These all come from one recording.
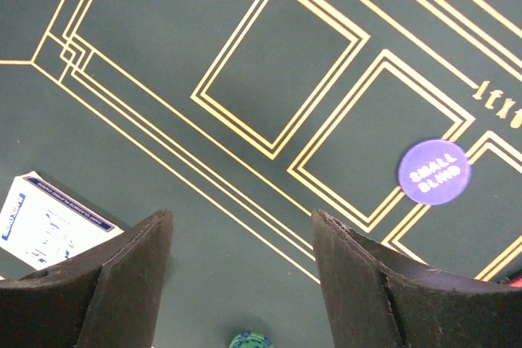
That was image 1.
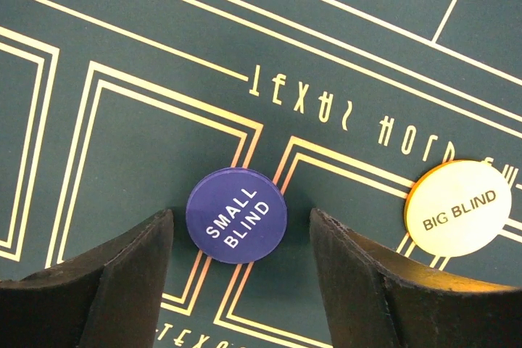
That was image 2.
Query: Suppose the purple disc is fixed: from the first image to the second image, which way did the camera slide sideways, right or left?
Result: Right
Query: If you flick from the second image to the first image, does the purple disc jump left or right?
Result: Right
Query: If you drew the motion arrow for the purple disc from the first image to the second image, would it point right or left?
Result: Left
